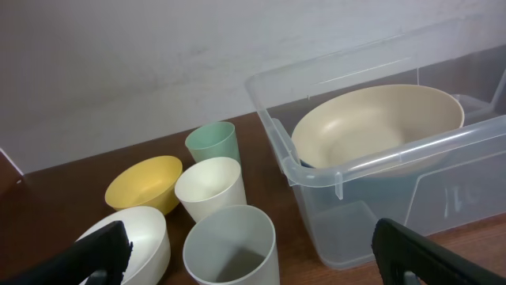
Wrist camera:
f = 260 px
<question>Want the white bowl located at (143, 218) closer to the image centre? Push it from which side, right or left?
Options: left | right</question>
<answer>left</answer>
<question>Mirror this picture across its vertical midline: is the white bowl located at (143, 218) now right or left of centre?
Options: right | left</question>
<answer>right</answer>
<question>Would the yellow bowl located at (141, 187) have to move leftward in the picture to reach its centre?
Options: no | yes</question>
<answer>no</answer>
